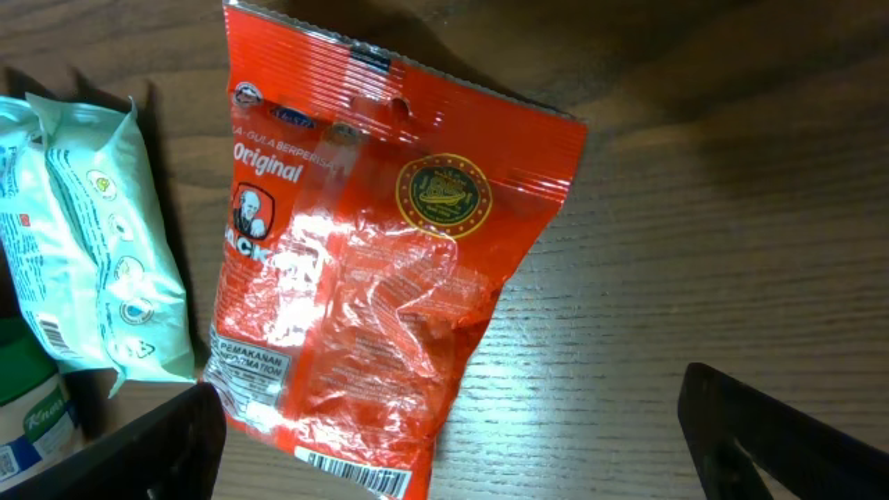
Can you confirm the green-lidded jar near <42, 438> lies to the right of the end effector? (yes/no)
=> No.
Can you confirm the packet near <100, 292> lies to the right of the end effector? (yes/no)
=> No.
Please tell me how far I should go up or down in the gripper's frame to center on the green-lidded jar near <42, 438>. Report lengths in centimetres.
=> It's 10.0 centimetres down in the gripper's frame.
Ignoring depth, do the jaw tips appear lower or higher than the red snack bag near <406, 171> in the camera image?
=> In the camera image, the jaw tips appear lower than the red snack bag near <406, 171>.
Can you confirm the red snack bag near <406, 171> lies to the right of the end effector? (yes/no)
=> No.
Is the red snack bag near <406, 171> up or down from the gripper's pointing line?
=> It's up in the gripper's frame.
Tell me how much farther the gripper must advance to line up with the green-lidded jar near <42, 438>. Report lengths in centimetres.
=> That'd be 8.3 centimetres.
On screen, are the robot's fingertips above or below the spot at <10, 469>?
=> In the image, the robot's fingertips are above the spot at <10, 469>.
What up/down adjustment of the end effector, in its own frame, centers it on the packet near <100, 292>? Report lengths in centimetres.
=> The gripper should go 2.5 centimetres down.
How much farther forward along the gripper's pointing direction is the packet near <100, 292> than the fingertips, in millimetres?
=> Around 92 millimetres to go.
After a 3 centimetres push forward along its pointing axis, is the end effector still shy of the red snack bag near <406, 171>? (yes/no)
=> Yes.
